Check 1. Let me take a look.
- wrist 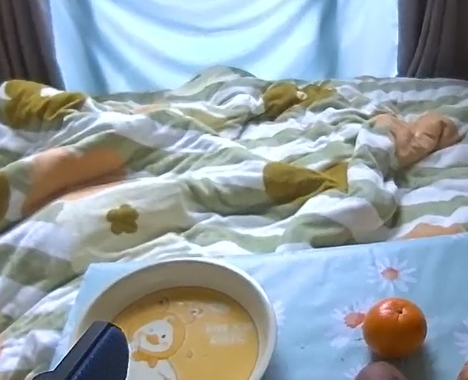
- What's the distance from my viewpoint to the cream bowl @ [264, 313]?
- Depth: 0.39 metres.
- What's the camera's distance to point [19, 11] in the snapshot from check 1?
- It's 1.34 metres away.
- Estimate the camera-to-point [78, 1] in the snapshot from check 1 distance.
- Looks like 1.51 metres.
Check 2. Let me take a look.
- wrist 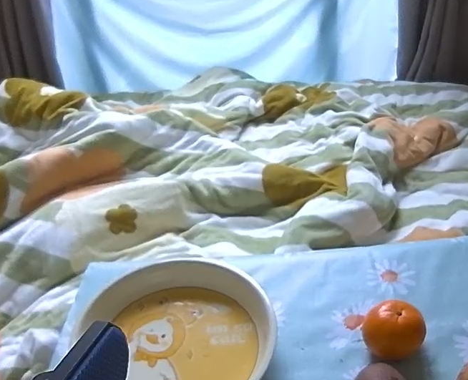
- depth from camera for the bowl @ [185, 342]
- 0.41 metres or so.
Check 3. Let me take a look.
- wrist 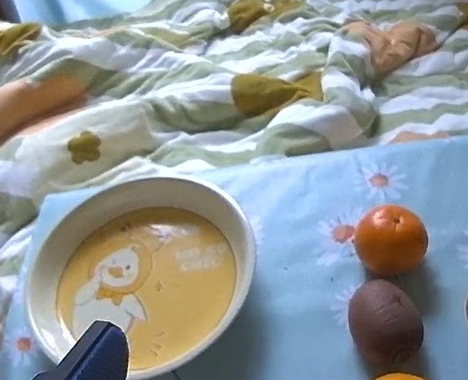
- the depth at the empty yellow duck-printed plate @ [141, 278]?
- 0.37 metres or so.
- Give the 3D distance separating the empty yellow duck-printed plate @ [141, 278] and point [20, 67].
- Straight line: 0.78 metres.
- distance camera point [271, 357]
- It's about 0.30 metres away.
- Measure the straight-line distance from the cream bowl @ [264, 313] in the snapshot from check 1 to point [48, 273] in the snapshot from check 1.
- Close to 0.56 metres.
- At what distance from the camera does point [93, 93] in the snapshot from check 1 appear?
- The camera is 1.71 metres from point [93, 93] in the snapshot from check 1.
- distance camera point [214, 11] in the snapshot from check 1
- Around 1.54 metres.
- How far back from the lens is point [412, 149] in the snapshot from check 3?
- That's 0.44 metres.
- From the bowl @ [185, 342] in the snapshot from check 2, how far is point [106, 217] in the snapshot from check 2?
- Just about 0.51 metres.
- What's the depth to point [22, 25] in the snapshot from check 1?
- Roughly 1.37 metres from the viewpoint.
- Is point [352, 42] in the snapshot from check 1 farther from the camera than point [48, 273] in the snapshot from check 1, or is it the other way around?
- Point [352, 42] in the snapshot from check 1, I'd say.
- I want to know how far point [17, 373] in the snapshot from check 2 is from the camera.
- Somewhere near 0.61 metres.
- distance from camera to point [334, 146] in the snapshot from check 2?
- The depth is 1.04 metres.
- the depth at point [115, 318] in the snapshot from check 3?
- It's 0.34 metres away.
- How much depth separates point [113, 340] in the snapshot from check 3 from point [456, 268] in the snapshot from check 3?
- It's 0.22 metres farther away.
